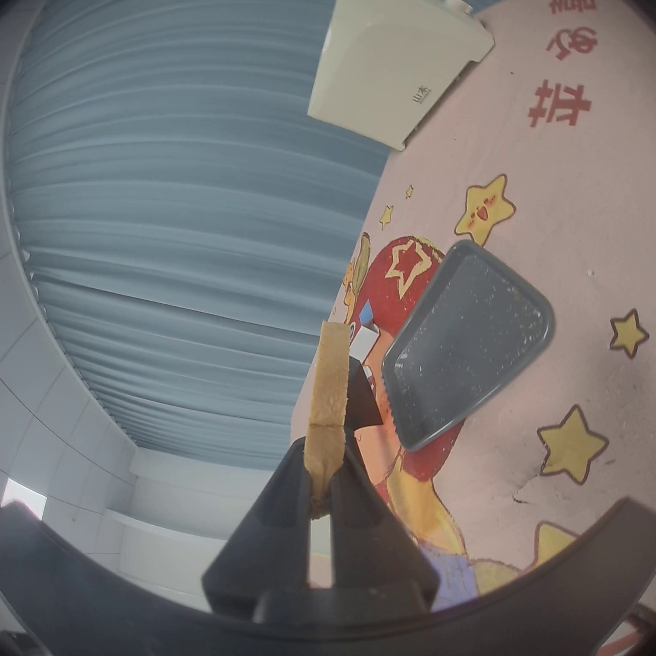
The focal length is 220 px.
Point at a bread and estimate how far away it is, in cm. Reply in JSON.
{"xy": [332, 376], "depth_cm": 8.1}
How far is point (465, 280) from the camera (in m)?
0.15
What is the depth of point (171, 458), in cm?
276.9
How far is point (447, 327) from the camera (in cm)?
16.2
